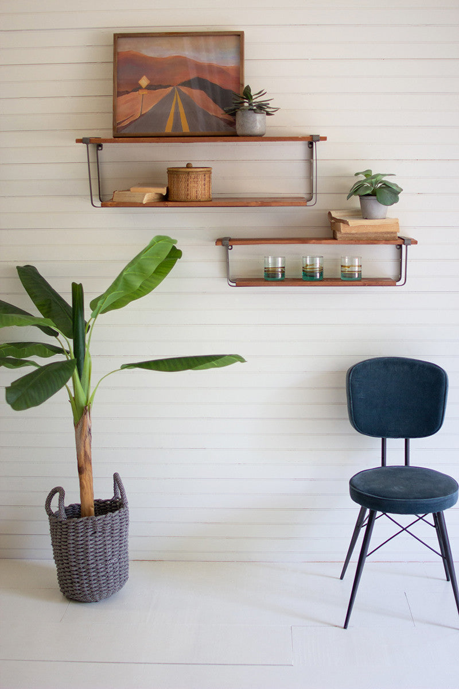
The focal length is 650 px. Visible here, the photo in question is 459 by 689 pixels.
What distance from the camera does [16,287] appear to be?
2.91m

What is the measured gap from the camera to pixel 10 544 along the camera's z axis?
308cm

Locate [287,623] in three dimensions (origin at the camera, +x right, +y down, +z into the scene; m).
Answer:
(0.23, 1.08, 2.54)

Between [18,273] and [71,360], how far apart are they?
63cm

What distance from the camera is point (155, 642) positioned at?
244cm

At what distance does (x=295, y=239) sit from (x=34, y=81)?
128 centimetres

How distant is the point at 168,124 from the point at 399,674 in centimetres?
225

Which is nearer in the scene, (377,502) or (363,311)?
(377,502)

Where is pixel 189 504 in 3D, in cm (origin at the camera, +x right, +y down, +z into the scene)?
(-19, 74, 302)

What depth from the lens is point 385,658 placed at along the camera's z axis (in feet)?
7.66

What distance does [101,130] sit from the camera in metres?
2.76

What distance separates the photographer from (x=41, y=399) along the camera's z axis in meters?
2.15

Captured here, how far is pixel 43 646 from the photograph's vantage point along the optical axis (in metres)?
2.44

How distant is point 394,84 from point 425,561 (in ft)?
6.84

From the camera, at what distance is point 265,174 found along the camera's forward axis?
2.79 metres

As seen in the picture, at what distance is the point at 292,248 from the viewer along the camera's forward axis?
112 inches

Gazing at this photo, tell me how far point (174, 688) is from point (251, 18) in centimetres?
254

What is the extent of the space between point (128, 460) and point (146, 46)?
1.78 meters

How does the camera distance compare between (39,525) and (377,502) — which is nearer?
(377,502)

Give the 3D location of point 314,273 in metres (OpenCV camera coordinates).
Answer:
(0.35, -0.29, 2.68)

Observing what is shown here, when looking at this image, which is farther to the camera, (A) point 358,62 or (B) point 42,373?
(A) point 358,62
